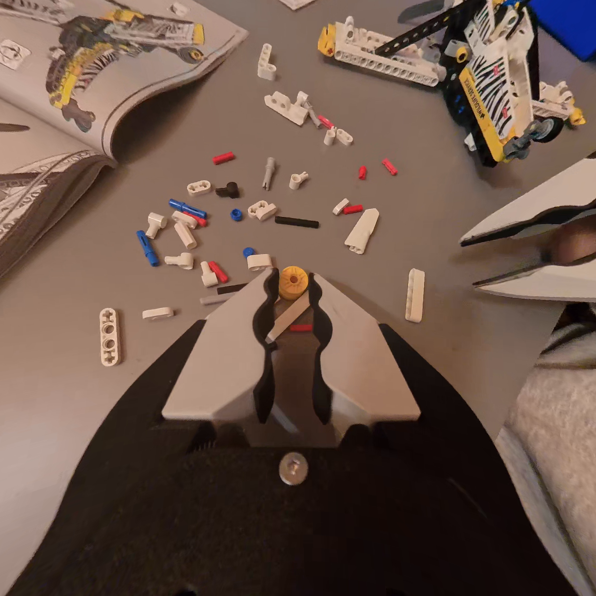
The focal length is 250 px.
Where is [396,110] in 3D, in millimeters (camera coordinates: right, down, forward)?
(92, -176, 235)

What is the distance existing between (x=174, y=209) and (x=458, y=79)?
0.915 feet

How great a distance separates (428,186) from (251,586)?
0.834 ft

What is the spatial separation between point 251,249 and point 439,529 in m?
0.149

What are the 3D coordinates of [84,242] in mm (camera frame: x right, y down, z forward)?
(-126, -33, 148)

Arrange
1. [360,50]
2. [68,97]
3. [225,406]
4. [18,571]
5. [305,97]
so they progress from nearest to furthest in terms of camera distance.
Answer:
[225,406]
[18,571]
[68,97]
[305,97]
[360,50]

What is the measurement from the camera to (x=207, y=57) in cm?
20.3

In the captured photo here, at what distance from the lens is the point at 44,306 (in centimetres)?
13.5

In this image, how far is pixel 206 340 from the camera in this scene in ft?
0.282

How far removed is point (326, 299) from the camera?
0.355ft

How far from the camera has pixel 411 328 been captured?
0.173 m

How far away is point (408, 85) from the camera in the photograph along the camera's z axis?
248 millimetres

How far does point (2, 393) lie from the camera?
4.76 inches

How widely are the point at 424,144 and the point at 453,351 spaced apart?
0.611 ft

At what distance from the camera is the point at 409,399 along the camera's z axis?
68 millimetres

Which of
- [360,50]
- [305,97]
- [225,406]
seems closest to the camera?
[225,406]

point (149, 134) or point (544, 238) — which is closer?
point (149, 134)

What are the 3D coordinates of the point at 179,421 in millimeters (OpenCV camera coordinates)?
(-30, 31, 63)

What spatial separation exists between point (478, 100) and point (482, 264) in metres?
0.137

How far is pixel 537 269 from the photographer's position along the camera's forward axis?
0.117m

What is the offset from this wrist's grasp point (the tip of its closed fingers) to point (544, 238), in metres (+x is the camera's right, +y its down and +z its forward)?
(0.218, -0.038, 0.069)

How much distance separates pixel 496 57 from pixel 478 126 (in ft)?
0.150

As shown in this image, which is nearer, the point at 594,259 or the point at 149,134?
the point at 594,259

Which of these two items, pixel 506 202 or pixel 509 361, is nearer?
pixel 509 361

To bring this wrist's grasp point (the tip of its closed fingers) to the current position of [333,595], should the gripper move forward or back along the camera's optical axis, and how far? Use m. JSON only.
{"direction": "back", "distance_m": 0.116}

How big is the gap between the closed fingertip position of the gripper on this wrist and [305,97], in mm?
161

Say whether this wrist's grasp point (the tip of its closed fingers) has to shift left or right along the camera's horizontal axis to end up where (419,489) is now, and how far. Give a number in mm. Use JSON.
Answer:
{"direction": "right", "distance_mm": 23}
